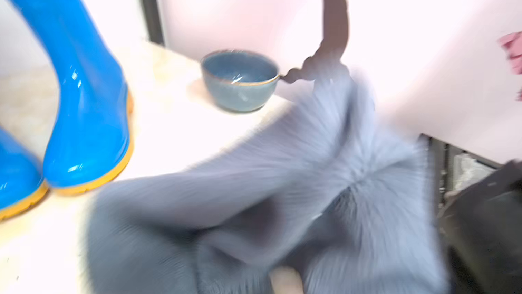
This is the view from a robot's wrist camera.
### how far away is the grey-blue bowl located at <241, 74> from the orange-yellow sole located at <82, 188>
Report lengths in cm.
about 33.9 centimeters

